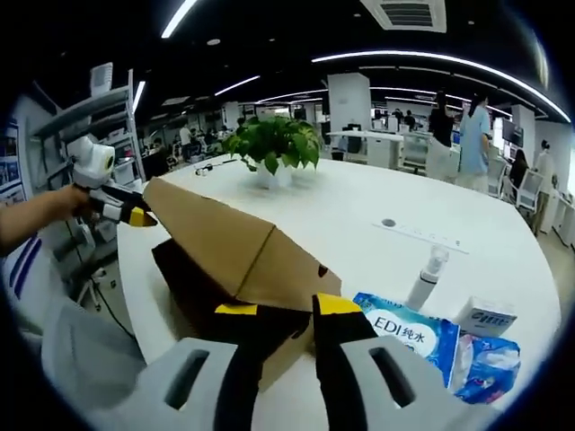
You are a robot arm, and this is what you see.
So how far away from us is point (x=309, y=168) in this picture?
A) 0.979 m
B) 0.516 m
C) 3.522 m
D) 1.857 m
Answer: A
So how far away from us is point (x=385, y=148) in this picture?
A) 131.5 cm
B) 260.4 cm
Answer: B
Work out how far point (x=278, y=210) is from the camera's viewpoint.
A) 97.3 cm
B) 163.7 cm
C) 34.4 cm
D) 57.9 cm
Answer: D
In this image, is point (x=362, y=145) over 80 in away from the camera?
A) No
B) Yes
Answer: B
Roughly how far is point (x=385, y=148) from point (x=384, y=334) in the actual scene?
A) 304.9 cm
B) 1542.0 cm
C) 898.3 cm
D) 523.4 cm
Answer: A
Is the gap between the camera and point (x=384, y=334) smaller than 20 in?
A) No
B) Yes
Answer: B
